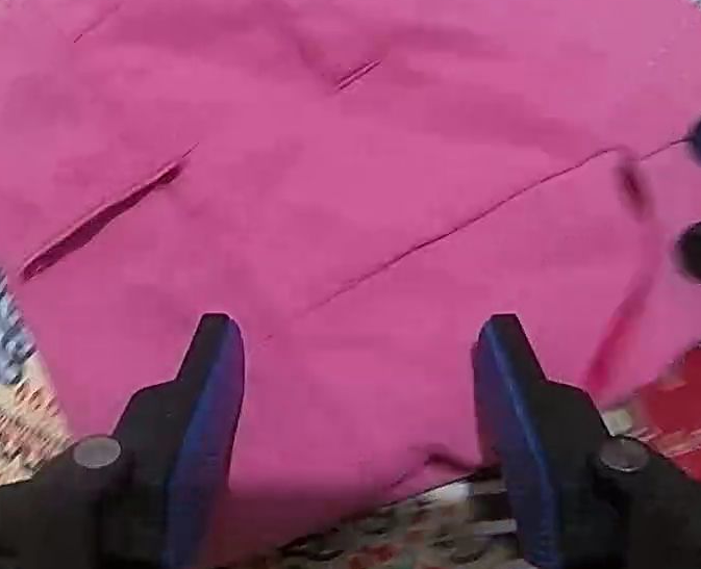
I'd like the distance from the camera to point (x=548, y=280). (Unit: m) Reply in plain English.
It's 0.143 m away.

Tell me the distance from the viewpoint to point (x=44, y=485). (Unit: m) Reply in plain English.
About 0.075 m from the camera.

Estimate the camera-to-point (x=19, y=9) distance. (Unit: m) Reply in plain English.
0.176 m, roughly.

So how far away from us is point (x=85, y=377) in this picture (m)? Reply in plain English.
The camera is 0.131 m from point (x=85, y=377).

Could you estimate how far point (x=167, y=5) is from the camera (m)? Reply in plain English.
I'd say 0.170 m.

